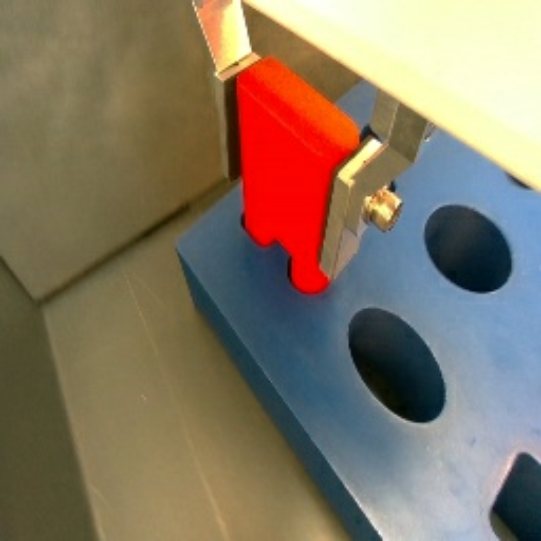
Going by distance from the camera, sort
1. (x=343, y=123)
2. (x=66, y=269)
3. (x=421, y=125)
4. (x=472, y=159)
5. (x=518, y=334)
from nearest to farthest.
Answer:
1. (x=421, y=125)
2. (x=343, y=123)
3. (x=518, y=334)
4. (x=472, y=159)
5. (x=66, y=269)

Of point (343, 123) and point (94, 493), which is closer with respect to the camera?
point (343, 123)

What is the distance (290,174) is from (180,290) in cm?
12.0

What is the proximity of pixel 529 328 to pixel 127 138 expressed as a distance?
24.2 cm

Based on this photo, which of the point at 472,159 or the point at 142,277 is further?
the point at 142,277

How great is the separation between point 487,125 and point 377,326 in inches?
4.30

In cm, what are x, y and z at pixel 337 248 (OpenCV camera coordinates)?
(2.7, -0.7, 12.3)

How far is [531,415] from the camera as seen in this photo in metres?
0.131

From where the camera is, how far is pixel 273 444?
0.177m

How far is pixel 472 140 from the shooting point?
0.068 m

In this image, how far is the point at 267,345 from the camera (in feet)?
0.490

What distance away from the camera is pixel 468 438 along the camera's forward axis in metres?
0.128

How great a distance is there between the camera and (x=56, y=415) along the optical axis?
18.1 centimetres

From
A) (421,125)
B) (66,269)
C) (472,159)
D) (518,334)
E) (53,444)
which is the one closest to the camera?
(421,125)

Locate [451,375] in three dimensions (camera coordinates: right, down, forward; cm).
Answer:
(7.9, 3.3, 13.9)

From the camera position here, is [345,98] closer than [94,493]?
No

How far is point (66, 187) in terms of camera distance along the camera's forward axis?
0.214 metres

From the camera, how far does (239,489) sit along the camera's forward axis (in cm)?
16.9

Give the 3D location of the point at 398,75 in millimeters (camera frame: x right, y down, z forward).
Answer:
(30, -33, 73)

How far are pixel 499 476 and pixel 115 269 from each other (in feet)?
0.750

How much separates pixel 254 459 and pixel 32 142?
0.643ft

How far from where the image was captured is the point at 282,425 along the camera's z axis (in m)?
0.165

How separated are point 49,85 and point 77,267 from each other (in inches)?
3.42
